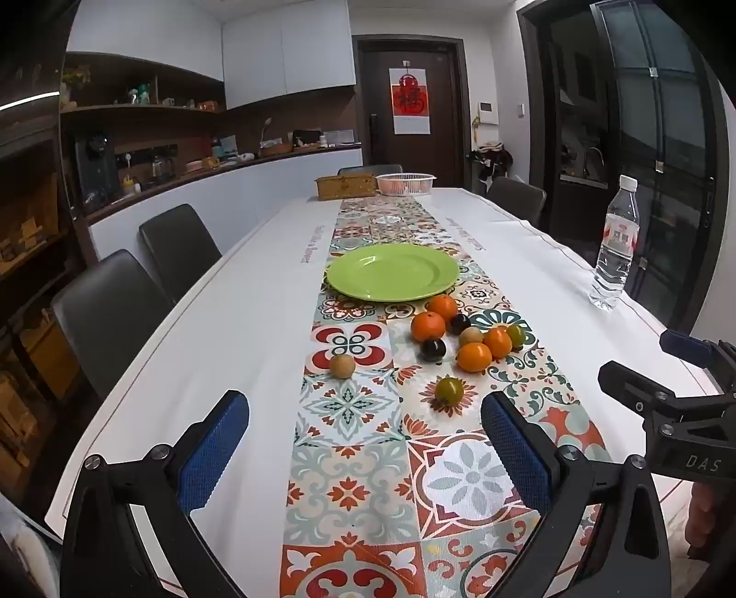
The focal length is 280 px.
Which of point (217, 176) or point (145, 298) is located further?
point (217, 176)

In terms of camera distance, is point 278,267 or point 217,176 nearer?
point 278,267

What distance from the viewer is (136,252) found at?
79.0cm

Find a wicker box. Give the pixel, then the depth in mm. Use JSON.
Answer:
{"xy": [346, 187], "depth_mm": 1127}

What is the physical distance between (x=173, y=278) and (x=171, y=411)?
2.816 ft

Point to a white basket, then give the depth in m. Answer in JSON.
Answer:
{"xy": [405, 183], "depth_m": 1.096}

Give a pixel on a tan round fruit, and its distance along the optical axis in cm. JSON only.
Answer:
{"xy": [470, 337], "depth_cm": 29.5}

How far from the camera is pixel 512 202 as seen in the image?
84.8cm

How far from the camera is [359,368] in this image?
0.304m

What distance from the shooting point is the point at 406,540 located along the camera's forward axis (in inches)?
5.85

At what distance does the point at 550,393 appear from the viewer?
0.238 metres

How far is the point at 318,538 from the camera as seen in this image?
0.503 ft

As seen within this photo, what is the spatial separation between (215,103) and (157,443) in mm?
2401

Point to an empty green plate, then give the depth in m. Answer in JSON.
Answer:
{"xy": [392, 272], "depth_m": 0.481}

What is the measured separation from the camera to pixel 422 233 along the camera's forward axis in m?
0.664

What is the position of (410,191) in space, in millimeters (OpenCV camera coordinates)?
(194, -519, 1124)

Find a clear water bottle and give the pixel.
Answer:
(615,244)

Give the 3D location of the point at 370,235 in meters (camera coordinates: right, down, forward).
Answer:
(0.013, -0.190, 0.681)

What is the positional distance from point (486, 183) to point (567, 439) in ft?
7.640

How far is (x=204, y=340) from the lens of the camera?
368 mm

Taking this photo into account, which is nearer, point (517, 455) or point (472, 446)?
point (517, 455)

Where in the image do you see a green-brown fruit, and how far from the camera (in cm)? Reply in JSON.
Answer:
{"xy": [450, 390], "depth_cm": 24.0}

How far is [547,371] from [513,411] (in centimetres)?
23.7
